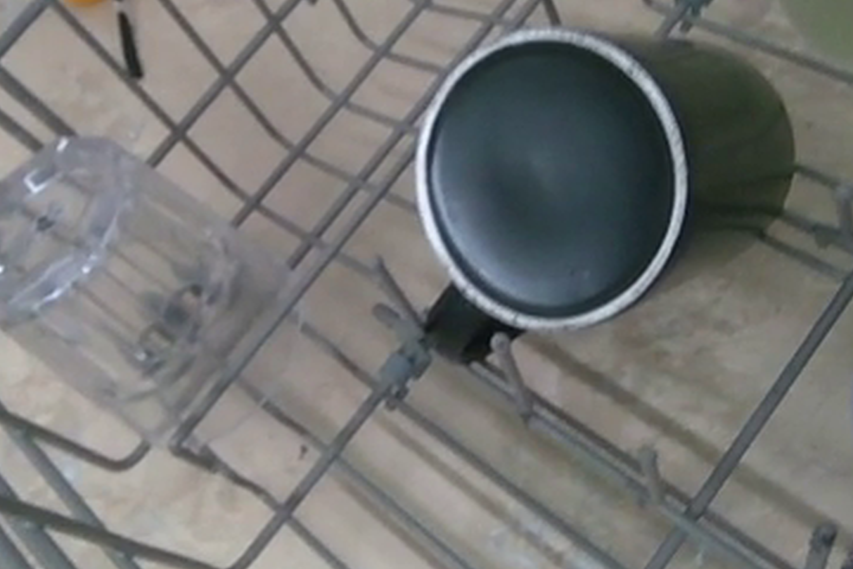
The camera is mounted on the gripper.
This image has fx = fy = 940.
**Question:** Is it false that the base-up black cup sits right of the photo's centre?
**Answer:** no

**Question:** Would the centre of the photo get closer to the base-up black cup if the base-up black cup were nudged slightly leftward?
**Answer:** yes

